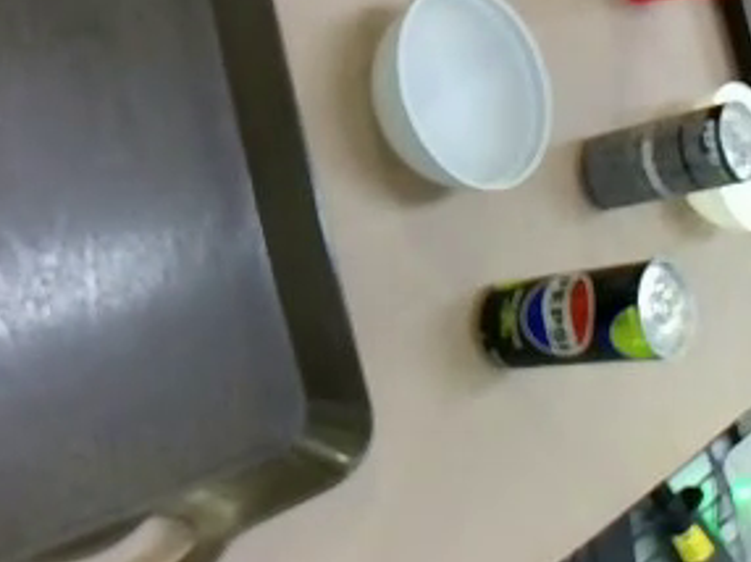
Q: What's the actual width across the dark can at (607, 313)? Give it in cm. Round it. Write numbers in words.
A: five centimetres
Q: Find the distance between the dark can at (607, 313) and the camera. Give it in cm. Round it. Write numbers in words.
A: forty-seven centimetres
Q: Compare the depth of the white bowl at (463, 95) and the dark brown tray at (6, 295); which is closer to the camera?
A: the dark brown tray
